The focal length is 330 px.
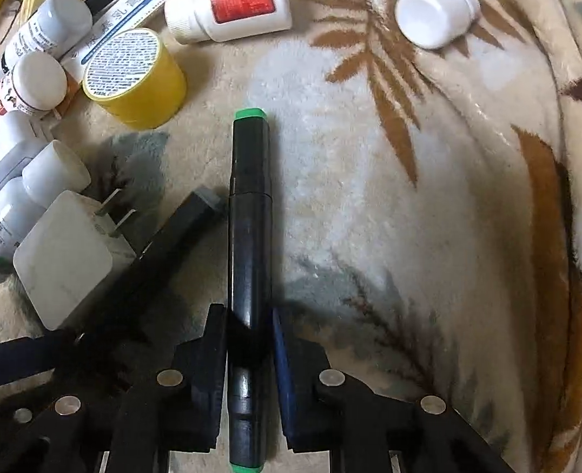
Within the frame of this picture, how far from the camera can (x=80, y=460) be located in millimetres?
48

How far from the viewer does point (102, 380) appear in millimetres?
126

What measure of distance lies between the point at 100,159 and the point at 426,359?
17.1cm

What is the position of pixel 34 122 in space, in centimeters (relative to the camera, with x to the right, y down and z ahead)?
(-12.3, -5.7, 12.0)

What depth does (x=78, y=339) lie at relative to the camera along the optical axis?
0.12m

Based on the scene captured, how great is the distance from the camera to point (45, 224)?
11.5 centimetres

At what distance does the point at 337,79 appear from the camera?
0.452 ft

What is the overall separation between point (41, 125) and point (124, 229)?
0.241 feet

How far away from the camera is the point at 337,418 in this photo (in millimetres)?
70

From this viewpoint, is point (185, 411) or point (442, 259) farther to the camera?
point (442, 259)

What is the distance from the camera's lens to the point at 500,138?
10.8cm

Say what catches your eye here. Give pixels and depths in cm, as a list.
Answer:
- blanket (440, 208): 12.5 cm
- green-capped marker (248, 229): 11.7 cm

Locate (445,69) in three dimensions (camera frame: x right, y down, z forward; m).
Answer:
(0.068, -0.070, 0.119)

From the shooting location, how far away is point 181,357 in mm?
86

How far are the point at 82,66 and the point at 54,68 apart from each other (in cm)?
1.6

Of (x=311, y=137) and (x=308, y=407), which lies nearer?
(x=308, y=407)

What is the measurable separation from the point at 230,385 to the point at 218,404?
39mm
